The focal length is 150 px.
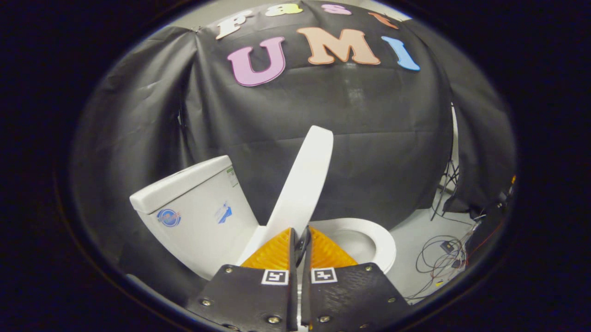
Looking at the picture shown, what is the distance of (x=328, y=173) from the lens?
2.284 ft

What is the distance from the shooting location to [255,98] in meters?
0.62

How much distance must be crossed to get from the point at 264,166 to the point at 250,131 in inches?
8.08

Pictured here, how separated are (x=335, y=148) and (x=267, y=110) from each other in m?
0.37

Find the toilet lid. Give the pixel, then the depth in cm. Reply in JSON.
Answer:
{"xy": [304, 180], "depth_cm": 13.3}

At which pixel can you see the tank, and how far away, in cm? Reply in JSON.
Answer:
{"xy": [194, 207], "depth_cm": 28.0}

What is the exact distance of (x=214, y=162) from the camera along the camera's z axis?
38.8 centimetres

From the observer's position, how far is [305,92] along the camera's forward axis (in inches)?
23.13

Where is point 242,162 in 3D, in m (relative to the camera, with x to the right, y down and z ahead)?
(-0.290, -0.059, 0.737)

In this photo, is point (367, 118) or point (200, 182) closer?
point (200, 182)

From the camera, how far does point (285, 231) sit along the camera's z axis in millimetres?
127

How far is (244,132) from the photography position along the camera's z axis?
0.68 metres

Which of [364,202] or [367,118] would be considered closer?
[367,118]

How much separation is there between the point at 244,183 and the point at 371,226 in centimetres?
65.6

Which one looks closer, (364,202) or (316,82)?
(316,82)

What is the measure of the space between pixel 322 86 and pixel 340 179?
1.654ft

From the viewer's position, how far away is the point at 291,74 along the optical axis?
0.56 meters

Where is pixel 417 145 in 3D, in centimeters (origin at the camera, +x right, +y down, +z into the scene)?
(59.5, -15.7, 58.1)

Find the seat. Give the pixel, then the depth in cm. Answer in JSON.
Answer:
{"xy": [372, 234], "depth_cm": 37.4}

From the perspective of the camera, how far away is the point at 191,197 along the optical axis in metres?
0.28
